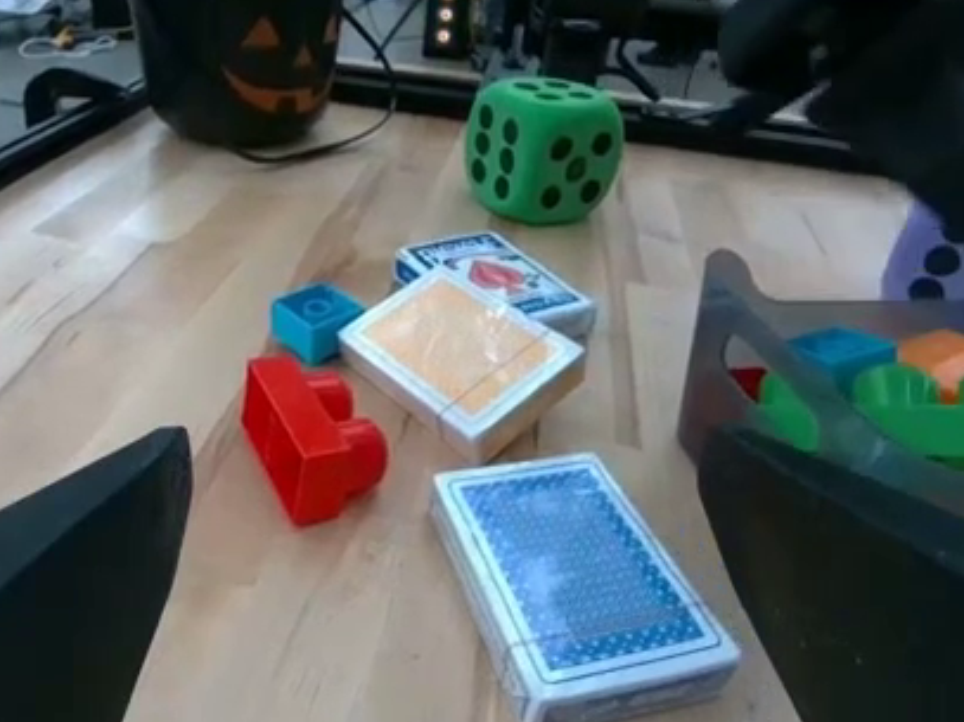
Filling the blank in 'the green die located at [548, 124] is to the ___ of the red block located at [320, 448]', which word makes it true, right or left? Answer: right
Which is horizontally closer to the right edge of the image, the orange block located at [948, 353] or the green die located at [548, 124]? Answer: the orange block
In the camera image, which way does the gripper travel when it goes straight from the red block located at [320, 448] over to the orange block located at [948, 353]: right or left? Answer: right
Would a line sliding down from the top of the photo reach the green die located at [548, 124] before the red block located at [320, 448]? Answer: yes
